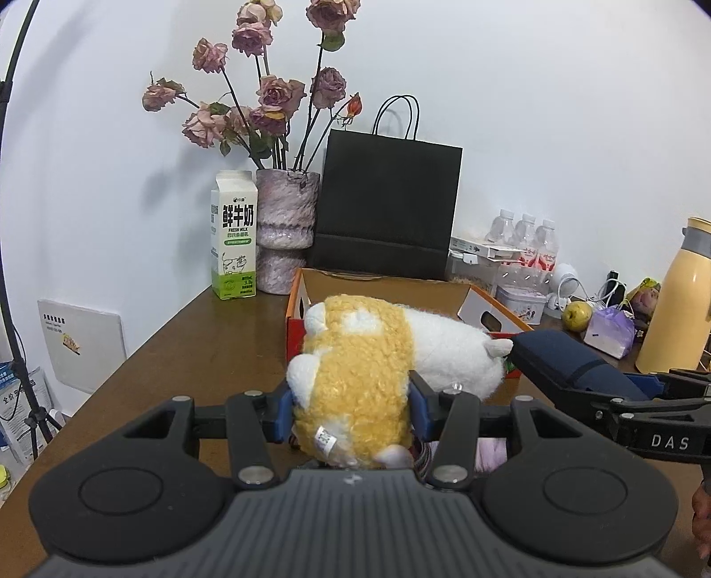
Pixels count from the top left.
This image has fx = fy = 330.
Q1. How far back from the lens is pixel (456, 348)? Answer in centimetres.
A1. 16.6

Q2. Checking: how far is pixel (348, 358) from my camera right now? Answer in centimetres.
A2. 13.8

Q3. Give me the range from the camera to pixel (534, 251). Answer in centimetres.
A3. 69.3

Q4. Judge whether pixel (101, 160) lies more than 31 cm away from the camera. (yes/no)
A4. yes

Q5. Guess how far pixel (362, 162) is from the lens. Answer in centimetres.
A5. 57.7

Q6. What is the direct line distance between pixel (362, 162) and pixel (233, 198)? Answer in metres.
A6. 0.242

